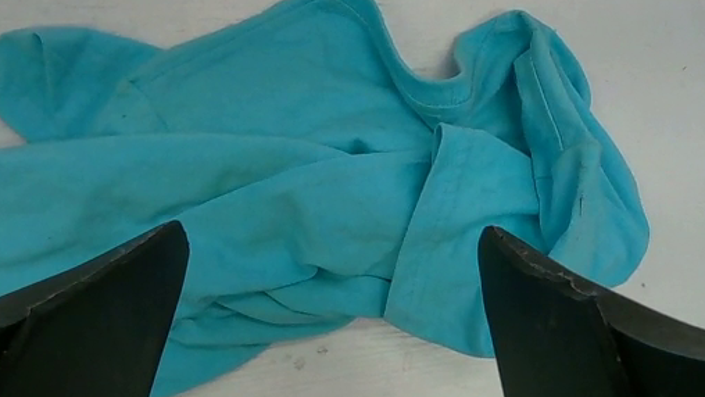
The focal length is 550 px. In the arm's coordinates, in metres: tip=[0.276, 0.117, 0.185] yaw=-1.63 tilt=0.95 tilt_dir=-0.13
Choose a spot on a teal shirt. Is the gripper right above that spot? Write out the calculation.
Teal shirt: at (333, 181)
Spot straight below the gripper: (315, 225)
Offset right in the picture ≈ 0.009 m
Offset up in the picture ≈ 0.023 m
Picture right, in the arm's axes = (cos(yaw), sin(yaw)) = (cos(-1.63), sin(-1.63)) = (-0.059, -0.998)
Picture up, in the arm's axes = (-sin(yaw), cos(yaw)) = (0.998, -0.059)
Move = offset right × picture right + offset up × picture up = 0.009 × (-0.059, -0.998) + 0.023 × (0.998, -0.059) = (0.022, -0.010) m
Target = tip + move = (0.276, 0.117) + (0.022, -0.010) = (0.298, 0.107) m
Distance to move = √(0.022² + (-0.010)²) = 0.024 m
Lined up (within 0.02 m)? 0.024 ≥ 0.02, so no
